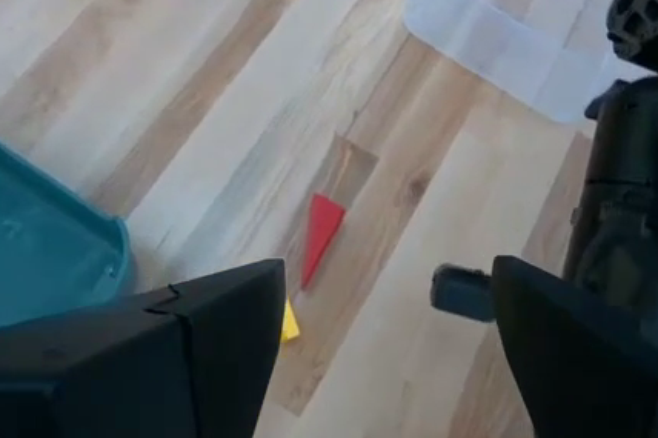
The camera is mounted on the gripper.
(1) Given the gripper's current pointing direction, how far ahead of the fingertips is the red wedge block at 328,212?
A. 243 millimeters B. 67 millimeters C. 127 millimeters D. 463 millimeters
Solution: A
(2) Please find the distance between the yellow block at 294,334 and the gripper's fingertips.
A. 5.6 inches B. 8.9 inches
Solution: B
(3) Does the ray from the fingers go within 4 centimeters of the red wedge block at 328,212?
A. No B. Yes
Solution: A
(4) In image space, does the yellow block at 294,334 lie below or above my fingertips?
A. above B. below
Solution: B
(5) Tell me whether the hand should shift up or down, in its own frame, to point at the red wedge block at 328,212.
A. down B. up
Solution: A
